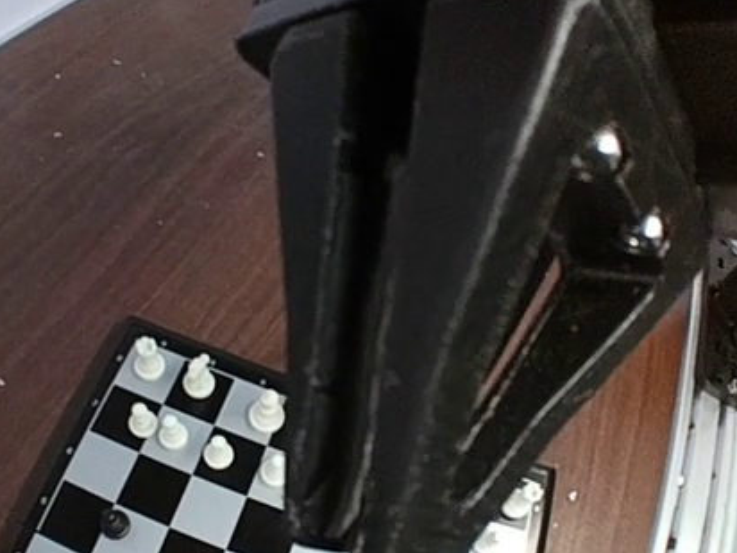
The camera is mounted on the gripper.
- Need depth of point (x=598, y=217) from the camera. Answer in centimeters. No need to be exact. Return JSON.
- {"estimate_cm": 8}
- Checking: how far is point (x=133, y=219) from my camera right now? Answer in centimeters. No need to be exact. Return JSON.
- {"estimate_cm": 41}
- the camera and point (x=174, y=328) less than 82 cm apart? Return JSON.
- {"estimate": true}
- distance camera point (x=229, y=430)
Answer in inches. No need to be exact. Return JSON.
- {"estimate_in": 13}
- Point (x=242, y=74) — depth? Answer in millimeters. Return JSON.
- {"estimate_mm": 541}
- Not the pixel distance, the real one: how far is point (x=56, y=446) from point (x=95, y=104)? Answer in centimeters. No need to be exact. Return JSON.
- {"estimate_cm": 31}
